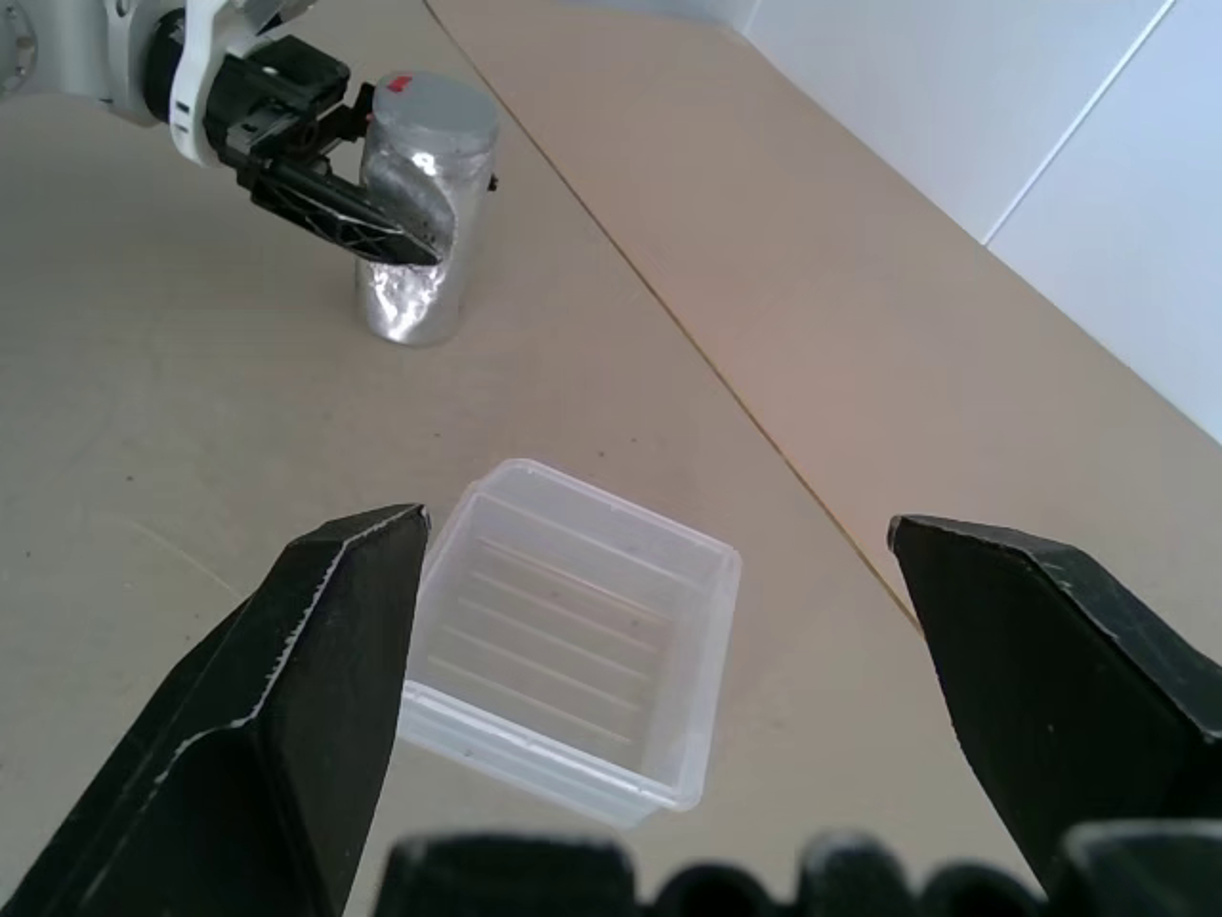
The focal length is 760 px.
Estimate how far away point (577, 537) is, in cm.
30.1
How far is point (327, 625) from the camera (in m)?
0.069
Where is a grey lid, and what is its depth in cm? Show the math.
Position in the image: (430, 113)
Opposite edges: (375, 113), (497, 113)
Span in the image = 497 - 375 = 122 px
Physical span: about 5.2 cm
Distance = focal length * physical span / span in the image = 760 * 5.2 / 122 = 32.4 cm
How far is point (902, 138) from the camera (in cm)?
72.0
